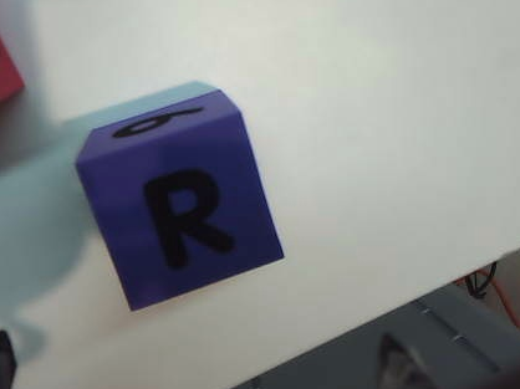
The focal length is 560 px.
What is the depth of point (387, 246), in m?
0.243
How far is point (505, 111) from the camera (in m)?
0.239
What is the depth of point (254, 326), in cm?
23.9
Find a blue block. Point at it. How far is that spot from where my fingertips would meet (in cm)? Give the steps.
Where the fingertips would meet: at (193, 354), depth ≈ 9.5 cm
Blue block: at (169, 177), depth ≈ 16.7 cm
Forward = object depth − fingertip depth = 16.7 − 9.5 = 7.2 cm
Right of the fingertips ≈ -1.4 cm
Down from the fingertips ≈ -2.3 cm
Total distance = √(forward² + right² + down²) = √(7.2² + (-1.4)² + (-2.3)²) = 7.7 cm
